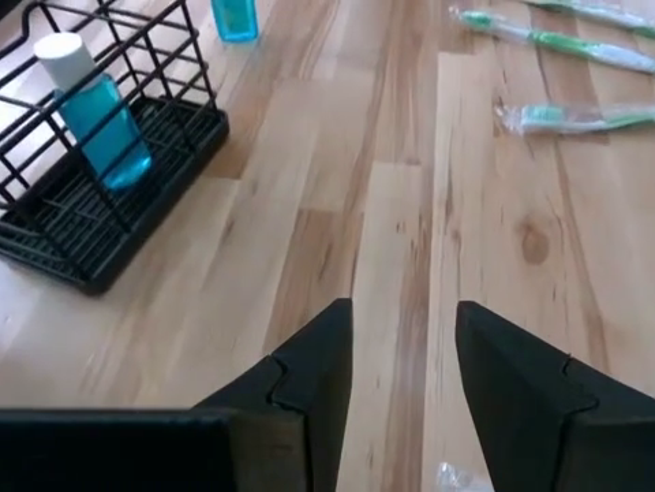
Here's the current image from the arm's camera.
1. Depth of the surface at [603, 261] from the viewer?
Around 25.9 cm.
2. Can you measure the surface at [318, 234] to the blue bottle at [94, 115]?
Around 13.9 cm.
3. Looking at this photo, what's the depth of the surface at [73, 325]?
Around 25.2 cm.
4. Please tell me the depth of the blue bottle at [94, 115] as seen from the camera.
Around 24.6 cm.
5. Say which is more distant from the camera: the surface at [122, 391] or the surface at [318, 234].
The surface at [318, 234].
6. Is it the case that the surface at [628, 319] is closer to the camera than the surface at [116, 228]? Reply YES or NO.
YES.
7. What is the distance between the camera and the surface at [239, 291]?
Around 26.0 cm.
